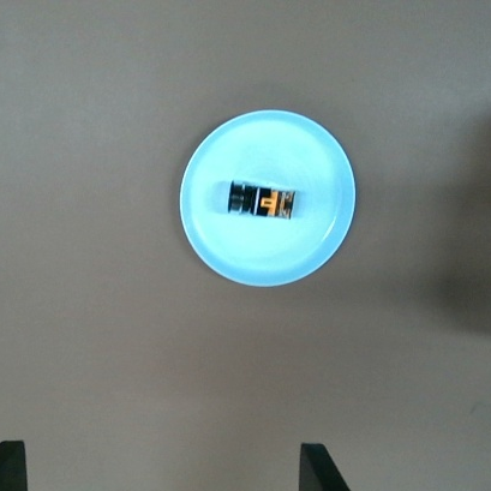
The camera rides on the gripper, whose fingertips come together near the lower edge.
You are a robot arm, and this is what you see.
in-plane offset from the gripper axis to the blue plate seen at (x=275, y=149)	right: 4 in, up: 7 in
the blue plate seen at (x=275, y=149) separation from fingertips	16 in
